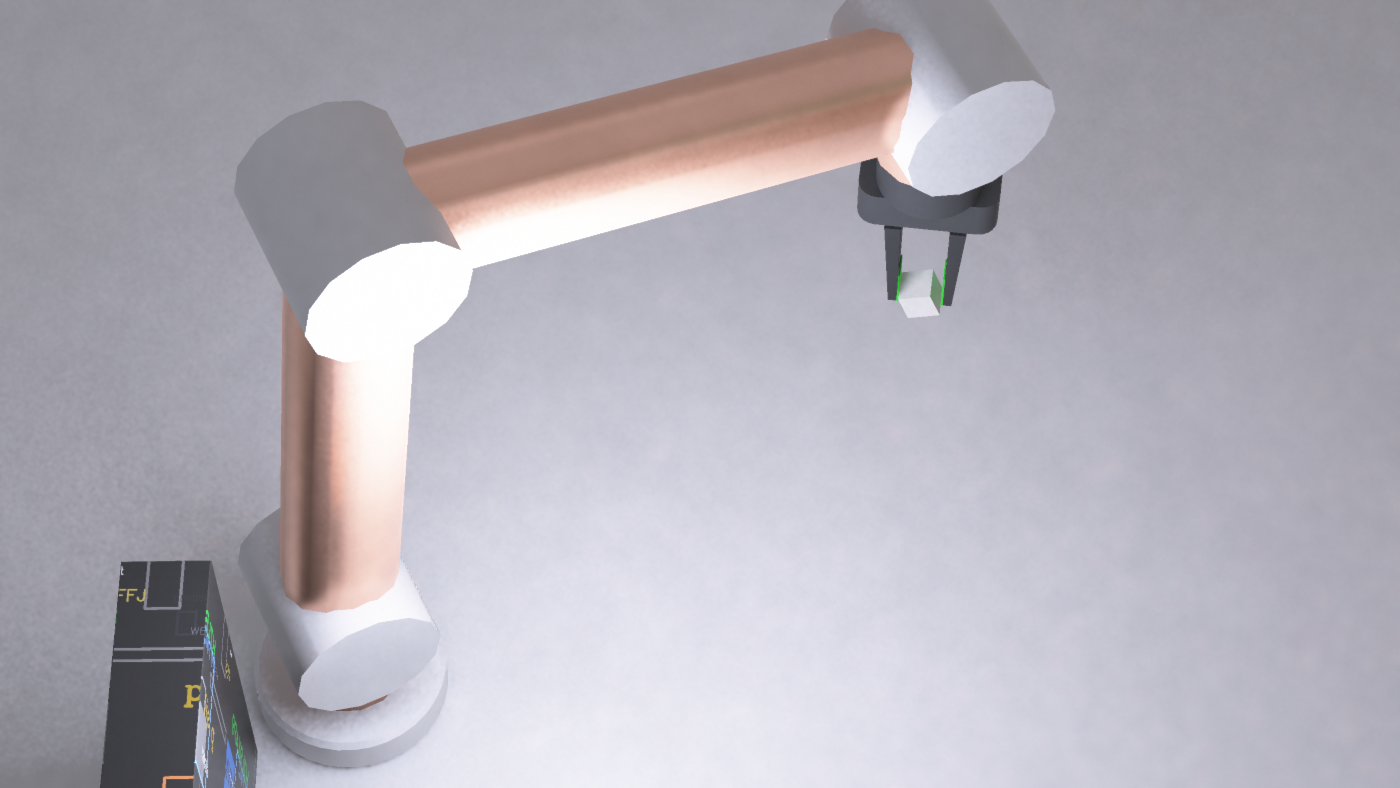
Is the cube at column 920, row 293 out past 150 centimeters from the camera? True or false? True
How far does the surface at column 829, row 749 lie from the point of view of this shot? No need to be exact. Close to 232 centimeters.
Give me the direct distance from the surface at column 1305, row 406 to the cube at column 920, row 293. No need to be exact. Around 40 centimeters.
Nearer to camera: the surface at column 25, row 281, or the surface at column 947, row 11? Looks like the surface at column 947, row 11.
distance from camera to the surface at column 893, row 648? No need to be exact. Close to 236 centimeters.
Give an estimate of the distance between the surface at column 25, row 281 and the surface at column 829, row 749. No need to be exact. Estimated: 75 centimeters.
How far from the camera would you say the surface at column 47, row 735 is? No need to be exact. The depth is 232 centimeters.
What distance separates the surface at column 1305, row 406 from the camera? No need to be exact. Close to 248 centimeters.
